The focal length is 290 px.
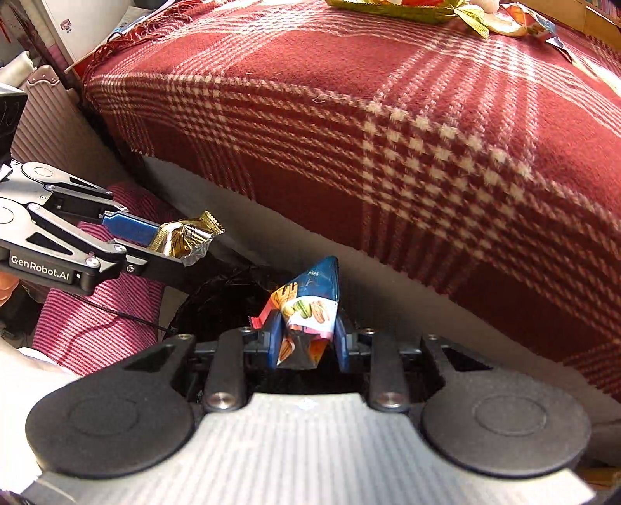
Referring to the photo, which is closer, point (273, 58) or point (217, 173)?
point (273, 58)

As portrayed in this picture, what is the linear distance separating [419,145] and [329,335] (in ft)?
0.328

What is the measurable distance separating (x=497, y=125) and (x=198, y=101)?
8.64 inches

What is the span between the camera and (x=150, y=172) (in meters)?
0.790

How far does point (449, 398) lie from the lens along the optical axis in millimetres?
52

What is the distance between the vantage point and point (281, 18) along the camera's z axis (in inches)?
9.62

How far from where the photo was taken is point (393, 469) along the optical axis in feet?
0.119

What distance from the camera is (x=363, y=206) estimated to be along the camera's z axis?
0.193m

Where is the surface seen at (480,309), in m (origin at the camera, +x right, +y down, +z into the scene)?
(0.128, 0.046, 0.184)

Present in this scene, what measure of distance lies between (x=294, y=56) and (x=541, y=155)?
0.165 metres

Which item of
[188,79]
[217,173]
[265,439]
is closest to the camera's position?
[265,439]

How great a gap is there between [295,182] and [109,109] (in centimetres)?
35.9

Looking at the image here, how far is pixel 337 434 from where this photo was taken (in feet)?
0.151

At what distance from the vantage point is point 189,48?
24.4 centimetres

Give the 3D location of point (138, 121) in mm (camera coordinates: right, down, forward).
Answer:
(-226, -169, 312)

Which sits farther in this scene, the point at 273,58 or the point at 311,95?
the point at 273,58

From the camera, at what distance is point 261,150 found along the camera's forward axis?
0.705 ft

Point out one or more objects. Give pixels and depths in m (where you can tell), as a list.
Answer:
- blue-and-red printed snack packet (308, 310): 0.137 m
- black bin bag (217, 306)
